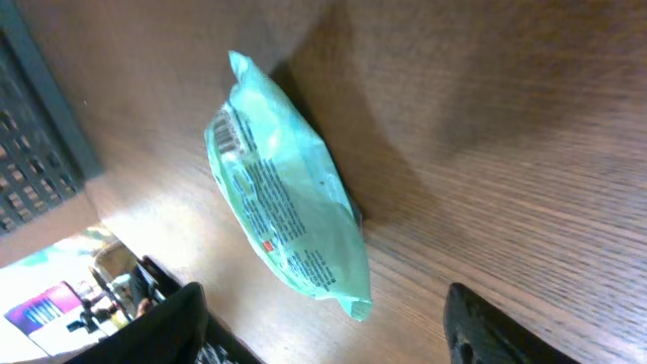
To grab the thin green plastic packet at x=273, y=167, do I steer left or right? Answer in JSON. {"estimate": "left"}
